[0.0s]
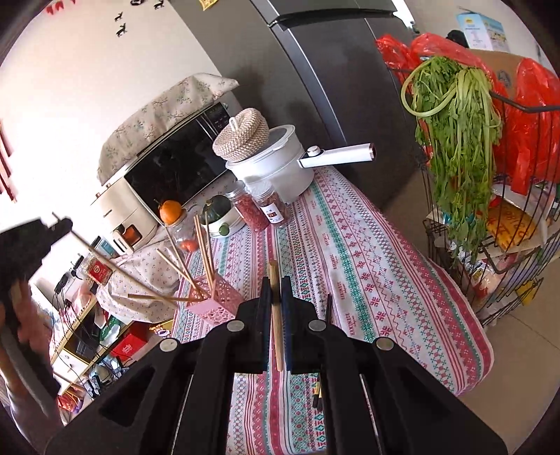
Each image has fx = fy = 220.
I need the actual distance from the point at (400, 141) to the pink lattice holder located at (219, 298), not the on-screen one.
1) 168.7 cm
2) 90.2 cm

2) 90.2 cm

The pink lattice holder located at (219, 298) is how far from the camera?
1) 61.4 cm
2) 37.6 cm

2) 37.6 cm

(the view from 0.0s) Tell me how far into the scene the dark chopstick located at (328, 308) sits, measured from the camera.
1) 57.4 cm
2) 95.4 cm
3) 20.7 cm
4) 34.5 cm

4) 34.5 cm

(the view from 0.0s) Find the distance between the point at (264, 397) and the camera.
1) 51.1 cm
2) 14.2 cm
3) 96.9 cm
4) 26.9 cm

4) 26.9 cm

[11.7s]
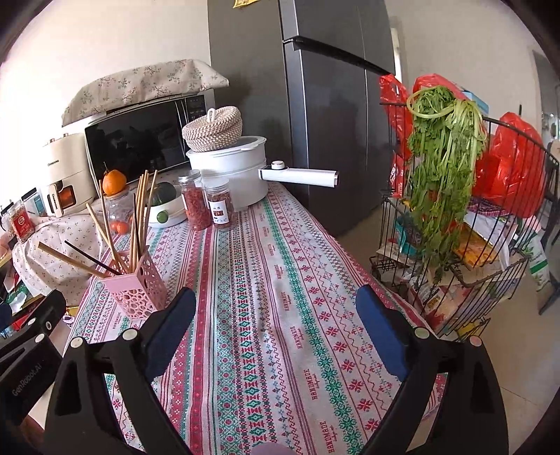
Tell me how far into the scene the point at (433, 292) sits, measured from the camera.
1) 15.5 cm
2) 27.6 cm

2) 27.6 cm

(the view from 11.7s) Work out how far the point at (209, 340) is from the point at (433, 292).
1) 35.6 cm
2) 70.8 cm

1) 35.6 cm

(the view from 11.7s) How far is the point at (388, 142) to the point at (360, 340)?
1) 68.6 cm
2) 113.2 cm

2) 113.2 cm

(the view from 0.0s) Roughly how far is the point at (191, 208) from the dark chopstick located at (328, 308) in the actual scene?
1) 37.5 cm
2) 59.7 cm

2) 59.7 cm

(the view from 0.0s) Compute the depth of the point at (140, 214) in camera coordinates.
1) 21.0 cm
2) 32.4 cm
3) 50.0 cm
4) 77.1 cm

4) 77.1 cm

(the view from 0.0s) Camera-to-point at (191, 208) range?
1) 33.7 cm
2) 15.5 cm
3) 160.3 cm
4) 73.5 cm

4) 73.5 cm

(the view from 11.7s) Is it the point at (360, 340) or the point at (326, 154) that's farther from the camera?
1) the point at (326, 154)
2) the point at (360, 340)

1) the point at (326, 154)

